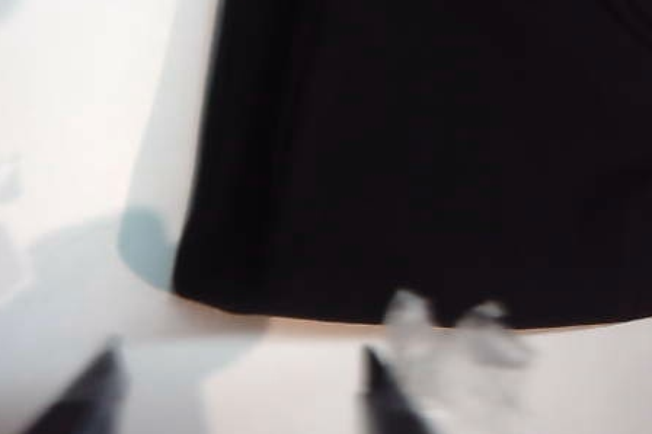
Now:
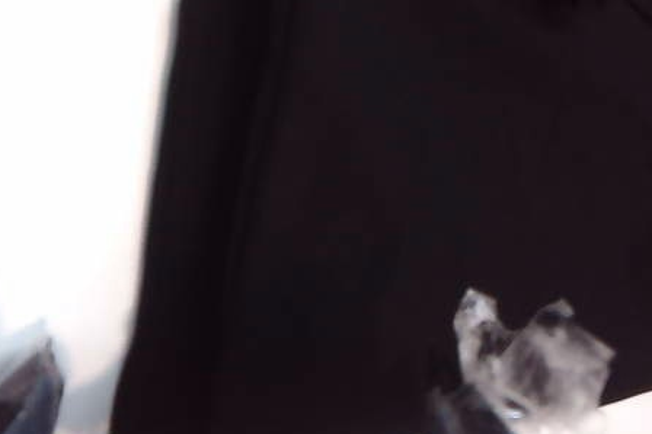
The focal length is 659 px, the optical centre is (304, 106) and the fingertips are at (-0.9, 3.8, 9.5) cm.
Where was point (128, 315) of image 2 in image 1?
[185, 192]
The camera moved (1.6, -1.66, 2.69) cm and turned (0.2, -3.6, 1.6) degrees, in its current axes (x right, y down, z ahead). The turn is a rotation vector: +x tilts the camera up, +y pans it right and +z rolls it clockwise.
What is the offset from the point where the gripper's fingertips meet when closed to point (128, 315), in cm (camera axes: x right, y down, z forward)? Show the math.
In image 1: (185, 192)
Lens distortion: small
Corrected for the turn = (185, 192) rotated by (-0.2, 3.6, -1.6) degrees = (230, 196)
Disparity in y = 196 - 315 = -119 px
Pixels from centre = 196 - 106 = 90 px
Depth = (focal length × move down - pixels from centre × move ahead) / disparity = (659 × (-1.66) - 90 × 2.69) / (-119) = (-1093.94 - 242.1) / (-119) = -1336.04 / (-119) = 11.2 cm
Right of the camera = (x - centre x) × depth / focal length = (128 - 304) × 11.2 / 659 = -3.0 cm
Down from the camera = (y - centre y) × depth / focal length = (315 - 106) × 11.2 / 659 = 3.6 cm
From the fingertips = (right, down, depth) - fingertips = (-3.0, 3.6, 11.2) - (-0.9, 3.8, 9.5) = (-2.1, -0.2, 1.7) cm
Would closing now pinch that exact spot? no
